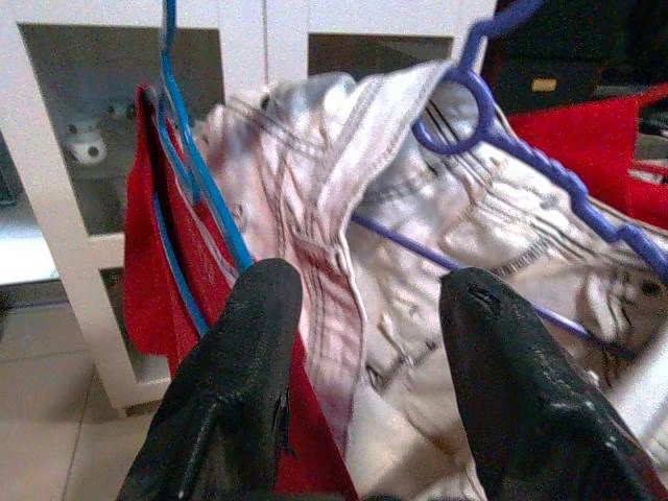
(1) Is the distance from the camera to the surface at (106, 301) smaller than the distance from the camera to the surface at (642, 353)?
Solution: no
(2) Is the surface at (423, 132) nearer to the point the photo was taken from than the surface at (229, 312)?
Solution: no
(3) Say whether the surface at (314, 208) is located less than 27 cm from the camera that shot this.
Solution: yes
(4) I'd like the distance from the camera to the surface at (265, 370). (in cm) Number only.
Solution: 6.5
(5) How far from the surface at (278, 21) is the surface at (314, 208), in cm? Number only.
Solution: 51.9
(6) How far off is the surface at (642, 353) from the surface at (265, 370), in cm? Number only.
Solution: 19.0
